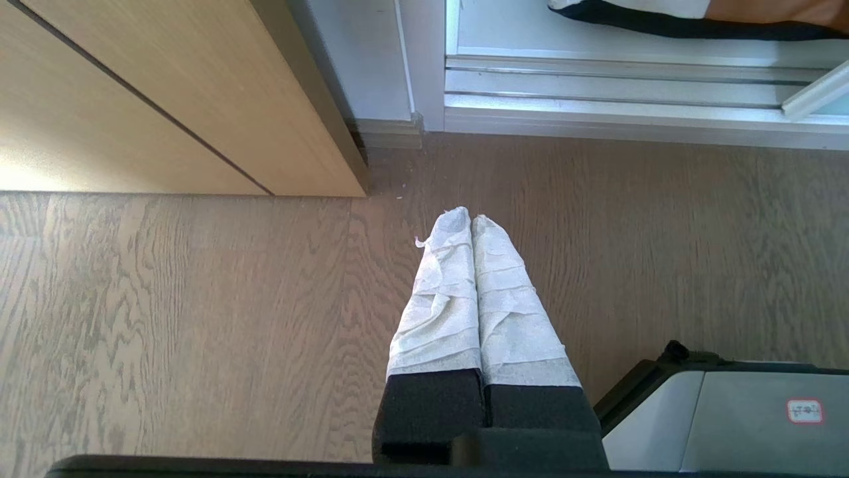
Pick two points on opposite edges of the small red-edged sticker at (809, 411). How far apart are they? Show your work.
Real span: about 3.4 cm
Endpoints: (786, 411), (823, 411)
Span in pixels = 823 - 786 = 37 px
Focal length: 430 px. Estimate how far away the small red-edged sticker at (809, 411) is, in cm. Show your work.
Depth = focal length * real span / span in pixels = 430 * 3.4 / 37 = 39.5 cm
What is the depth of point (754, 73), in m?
0.69
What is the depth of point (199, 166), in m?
0.59
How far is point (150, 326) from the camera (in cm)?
70.1
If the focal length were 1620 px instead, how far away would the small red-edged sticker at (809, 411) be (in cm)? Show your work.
Depth = focal length * real span / span in pixels = 1620 * 3.4 / 37 = 148.9 cm
